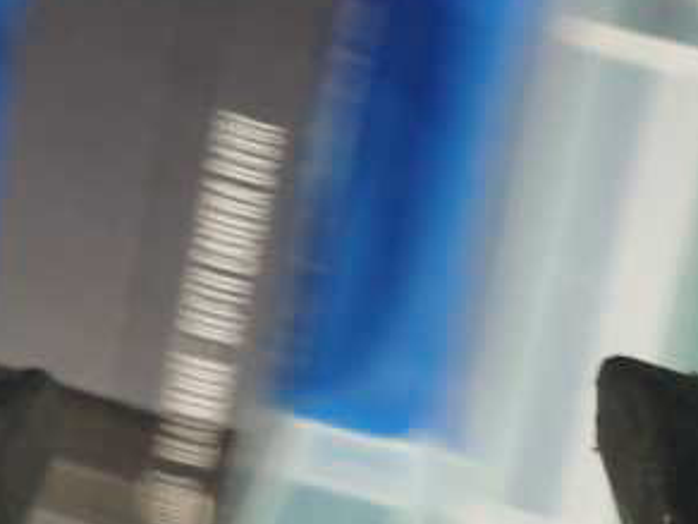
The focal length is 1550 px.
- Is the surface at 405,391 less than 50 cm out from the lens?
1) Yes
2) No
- 1)
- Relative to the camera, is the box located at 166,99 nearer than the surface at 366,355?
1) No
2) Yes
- 2)
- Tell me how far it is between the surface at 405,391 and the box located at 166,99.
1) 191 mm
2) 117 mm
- 2)
